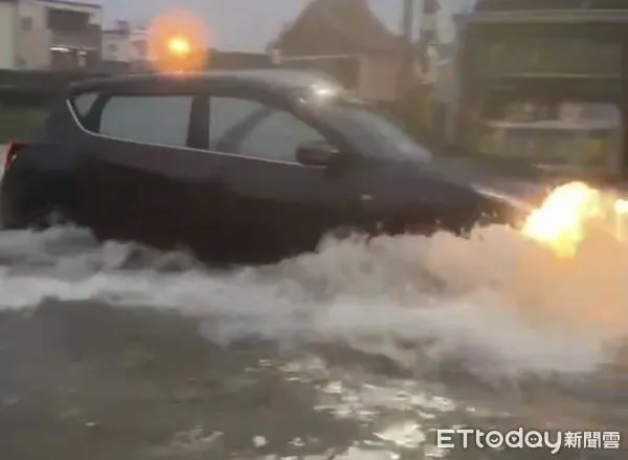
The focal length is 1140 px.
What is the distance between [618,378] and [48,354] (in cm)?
287

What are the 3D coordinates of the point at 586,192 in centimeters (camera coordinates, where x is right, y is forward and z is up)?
(165, 688, 23)

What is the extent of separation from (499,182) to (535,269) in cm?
63

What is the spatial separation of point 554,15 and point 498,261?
1007cm

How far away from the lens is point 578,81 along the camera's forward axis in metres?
15.3

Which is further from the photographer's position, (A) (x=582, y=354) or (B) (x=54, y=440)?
(A) (x=582, y=354)

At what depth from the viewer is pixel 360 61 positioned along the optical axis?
1277 cm

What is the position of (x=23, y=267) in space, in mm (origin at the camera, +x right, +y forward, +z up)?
(-2045, 8023, -265)

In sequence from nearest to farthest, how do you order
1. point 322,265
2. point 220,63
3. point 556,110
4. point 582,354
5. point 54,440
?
point 54,440
point 582,354
point 322,265
point 220,63
point 556,110

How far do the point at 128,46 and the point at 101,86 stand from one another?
423 centimetres

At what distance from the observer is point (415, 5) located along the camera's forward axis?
1337 centimetres

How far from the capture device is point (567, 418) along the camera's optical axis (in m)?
4.79

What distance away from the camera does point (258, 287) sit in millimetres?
7168

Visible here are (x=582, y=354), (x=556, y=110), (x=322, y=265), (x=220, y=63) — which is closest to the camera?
(x=582, y=354)

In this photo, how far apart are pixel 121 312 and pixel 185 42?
6012 millimetres

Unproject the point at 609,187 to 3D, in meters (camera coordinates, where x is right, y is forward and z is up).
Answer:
(2.47, 9.50, 0.36)

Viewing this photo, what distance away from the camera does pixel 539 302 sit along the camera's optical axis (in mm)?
6293

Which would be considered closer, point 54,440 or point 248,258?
point 54,440

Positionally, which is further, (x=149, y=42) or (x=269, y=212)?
(x=149, y=42)

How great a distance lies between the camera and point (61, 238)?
8211 mm

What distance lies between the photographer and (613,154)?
50.8 feet

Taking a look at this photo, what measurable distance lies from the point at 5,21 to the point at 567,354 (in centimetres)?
942

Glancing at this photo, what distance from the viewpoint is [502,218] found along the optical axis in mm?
6426
